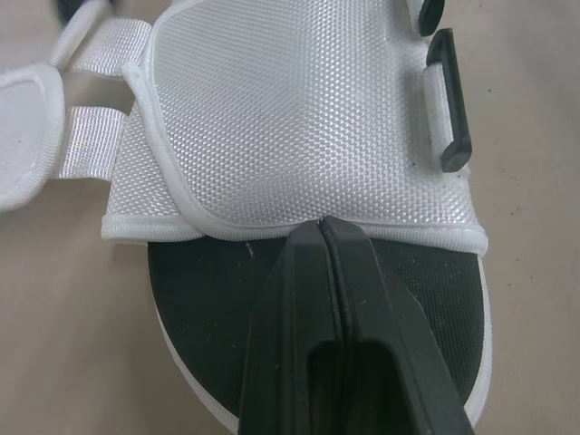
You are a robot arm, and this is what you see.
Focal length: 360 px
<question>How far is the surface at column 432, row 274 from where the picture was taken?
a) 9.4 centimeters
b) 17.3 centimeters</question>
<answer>a) 9.4 centimeters</answer>
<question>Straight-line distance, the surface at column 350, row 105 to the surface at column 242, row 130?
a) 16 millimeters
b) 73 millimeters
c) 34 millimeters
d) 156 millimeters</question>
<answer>c) 34 millimeters</answer>
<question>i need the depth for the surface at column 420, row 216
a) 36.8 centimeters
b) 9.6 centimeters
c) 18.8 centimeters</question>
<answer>b) 9.6 centimeters</answer>
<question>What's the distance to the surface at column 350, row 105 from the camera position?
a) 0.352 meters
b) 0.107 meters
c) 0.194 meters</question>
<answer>b) 0.107 meters</answer>
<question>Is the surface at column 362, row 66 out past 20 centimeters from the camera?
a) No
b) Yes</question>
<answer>a) No</answer>
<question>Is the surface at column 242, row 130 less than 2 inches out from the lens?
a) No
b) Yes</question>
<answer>a) No</answer>
